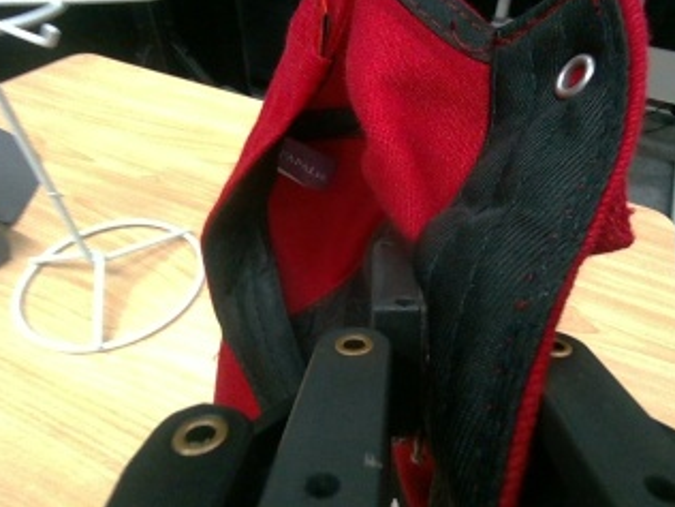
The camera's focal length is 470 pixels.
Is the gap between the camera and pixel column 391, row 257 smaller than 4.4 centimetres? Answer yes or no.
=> no
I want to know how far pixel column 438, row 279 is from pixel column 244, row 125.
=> roughly 51 centimetres
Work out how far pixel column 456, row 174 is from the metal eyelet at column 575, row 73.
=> roughly 3 centimetres
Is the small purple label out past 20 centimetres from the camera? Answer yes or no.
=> no
